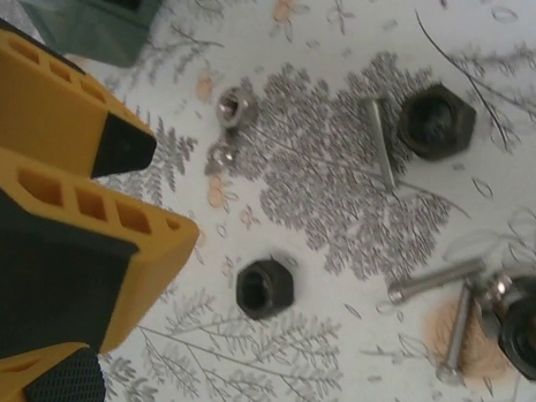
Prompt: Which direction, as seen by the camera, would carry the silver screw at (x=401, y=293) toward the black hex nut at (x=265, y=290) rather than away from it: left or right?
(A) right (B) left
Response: B

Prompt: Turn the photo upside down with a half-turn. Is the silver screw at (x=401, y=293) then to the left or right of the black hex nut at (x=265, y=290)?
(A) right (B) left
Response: B

